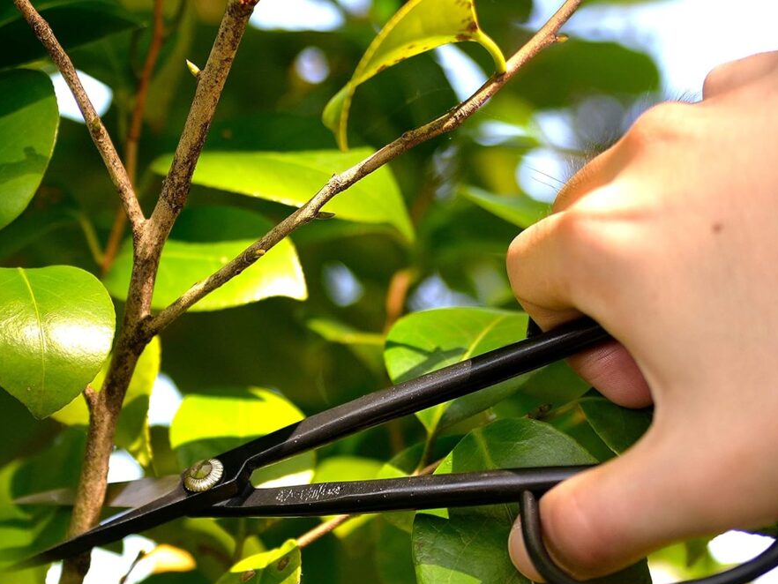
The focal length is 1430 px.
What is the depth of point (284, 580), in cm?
36.3
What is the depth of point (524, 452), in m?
0.354
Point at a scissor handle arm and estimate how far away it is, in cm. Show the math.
Location: (424, 393)
Edge pixels: (231, 452), (602, 328)
Span in pixels = sqrt((602 - 231)^2 + (452 - 328)^2) = 391 px
True span: about 9.6 cm
Distance = focal length * true span / span in pixels = 1430 * 9.6 / 391 = 35.1 cm
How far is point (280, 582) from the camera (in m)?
0.364
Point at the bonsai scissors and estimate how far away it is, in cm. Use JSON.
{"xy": [403, 491], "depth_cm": 33.6}
